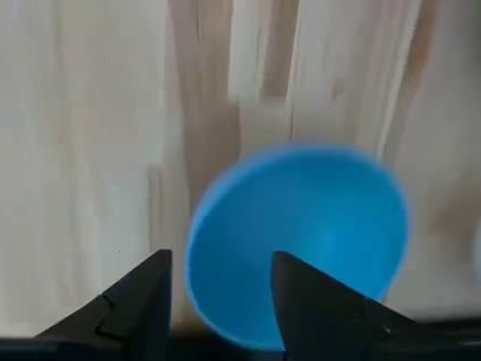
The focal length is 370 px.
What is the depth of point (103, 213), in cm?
27.9
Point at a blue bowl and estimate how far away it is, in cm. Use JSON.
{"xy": [299, 243], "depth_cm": 29.2}
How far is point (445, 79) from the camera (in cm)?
27.6
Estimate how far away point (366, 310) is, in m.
0.07
